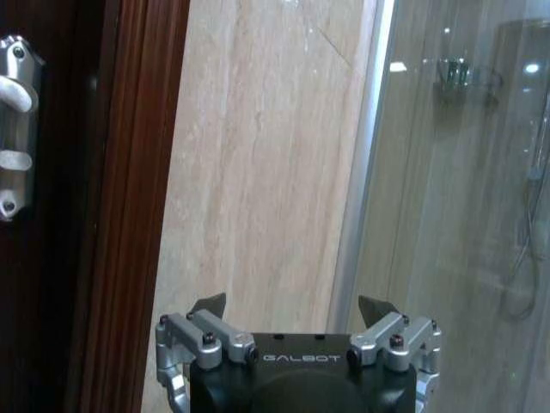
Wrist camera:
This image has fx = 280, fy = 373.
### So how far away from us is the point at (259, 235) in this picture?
The depth of the point at (259, 235) is 479 millimeters.

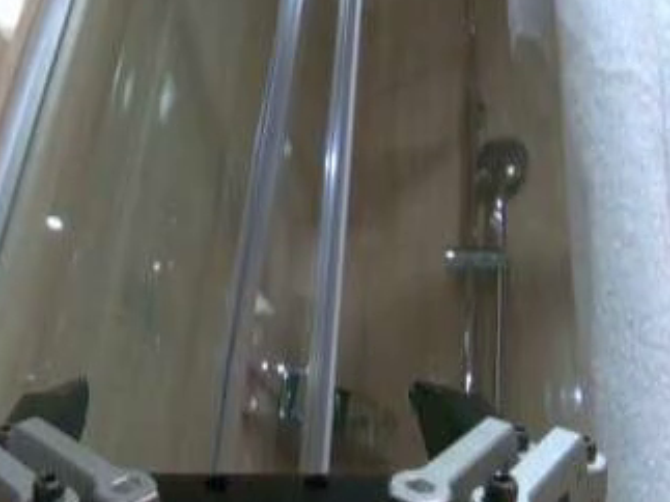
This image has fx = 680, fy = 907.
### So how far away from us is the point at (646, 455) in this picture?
The depth of the point at (646, 455) is 429 millimeters.

